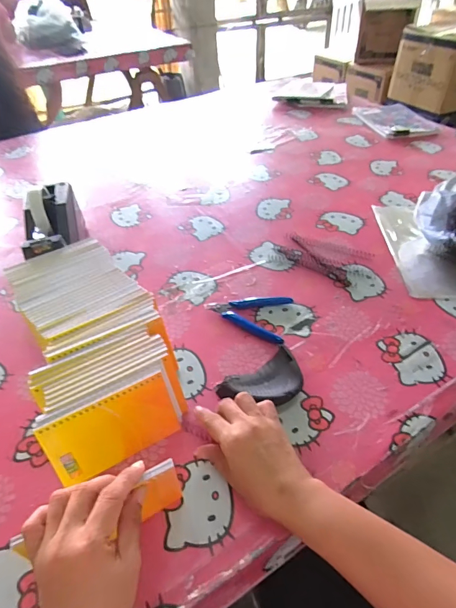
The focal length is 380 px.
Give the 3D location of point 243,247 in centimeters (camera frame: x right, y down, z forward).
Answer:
(2.7, -9.9, 66.6)

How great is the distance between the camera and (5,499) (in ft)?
1.26

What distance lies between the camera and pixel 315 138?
100.5 centimetres

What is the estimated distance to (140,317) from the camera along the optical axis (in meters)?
0.45

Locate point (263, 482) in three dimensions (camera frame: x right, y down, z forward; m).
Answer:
(0.031, 0.158, 0.335)

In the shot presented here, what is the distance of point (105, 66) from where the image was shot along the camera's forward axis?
186.3cm

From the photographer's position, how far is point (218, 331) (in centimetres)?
52.9

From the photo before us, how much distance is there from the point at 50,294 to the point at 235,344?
0.25m

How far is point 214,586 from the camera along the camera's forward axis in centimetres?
32.9

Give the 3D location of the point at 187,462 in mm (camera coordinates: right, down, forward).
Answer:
(-43, 170, 405)

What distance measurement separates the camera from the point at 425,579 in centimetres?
29.1

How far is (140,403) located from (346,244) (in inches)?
17.46

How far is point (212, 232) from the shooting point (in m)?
0.70

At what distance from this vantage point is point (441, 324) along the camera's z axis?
52.2cm

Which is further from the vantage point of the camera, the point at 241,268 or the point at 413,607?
the point at 241,268

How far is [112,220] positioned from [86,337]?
0.38 meters

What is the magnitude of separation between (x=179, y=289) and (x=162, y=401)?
0.741 feet

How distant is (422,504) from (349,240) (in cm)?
89.0

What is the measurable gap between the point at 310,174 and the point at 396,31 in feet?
5.81

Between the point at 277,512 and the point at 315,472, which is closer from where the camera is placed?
the point at 277,512

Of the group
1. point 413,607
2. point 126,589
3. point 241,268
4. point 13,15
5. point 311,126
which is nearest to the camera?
point 126,589

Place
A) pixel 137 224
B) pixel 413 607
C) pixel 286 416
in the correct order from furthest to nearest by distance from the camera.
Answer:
1. pixel 137 224
2. pixel 286 416
3. pixel 413 607

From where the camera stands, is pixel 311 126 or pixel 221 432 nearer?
pixel 221 432
